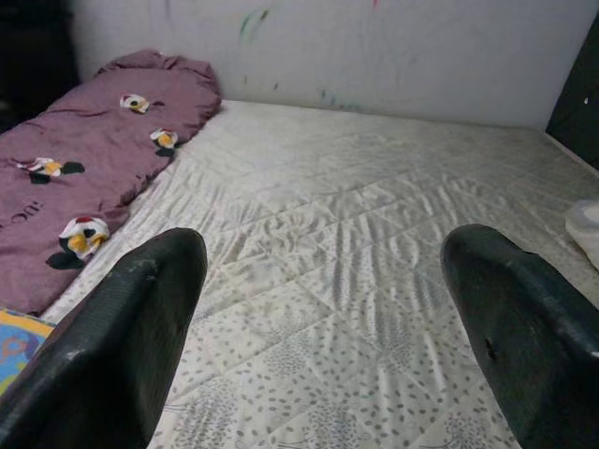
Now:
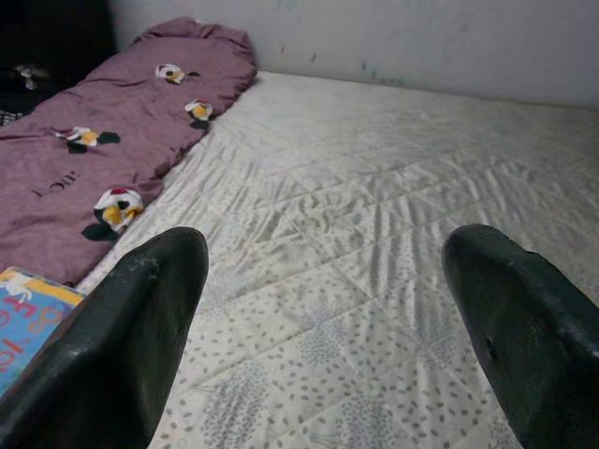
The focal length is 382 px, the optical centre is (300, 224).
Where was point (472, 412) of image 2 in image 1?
[429, 410]
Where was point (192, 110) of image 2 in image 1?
[157, 139]
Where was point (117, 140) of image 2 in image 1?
[81, 170]
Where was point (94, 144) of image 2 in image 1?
[57, 174]
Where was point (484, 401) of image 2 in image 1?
[440, 400]
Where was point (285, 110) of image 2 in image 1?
[249, 137]
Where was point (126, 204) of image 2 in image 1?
[92, 232]
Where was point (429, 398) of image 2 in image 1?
[389, 401]
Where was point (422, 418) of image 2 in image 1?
[384, 420]
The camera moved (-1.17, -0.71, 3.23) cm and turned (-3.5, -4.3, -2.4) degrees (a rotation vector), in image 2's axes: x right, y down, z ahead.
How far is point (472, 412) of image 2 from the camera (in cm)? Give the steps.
Same point in image 1: (429, 410)
Lens distortion: small
With the camera's turn undone = (429, 410) rotated by (3.5, 4.3, 2.4) degrees = (450, 392)
Parallax in x = 450 − 472 = -22 px
Pixels from centre = 450 − 300 = 150 px
Depth = (focal length × move right − pixels from centre × move ahead) / parallax = (382 × (-1.17) − 150 × 3.23) / (-22) = (-446.94 − 484.5) / (-22) = -931.44 / (-22) = 42.3 cm
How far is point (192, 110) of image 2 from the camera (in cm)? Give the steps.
Same point in image 1: (157, 139)
Lens distortion: small
With the camera's turn undone = (157, 139) rotated by (3.5, 4.3, 2.4) degrees = (191, 111)
Parallax in x = 191 − 192 = -1 px, too small to triangulate
Depth by eye ≈ 98.5 cm
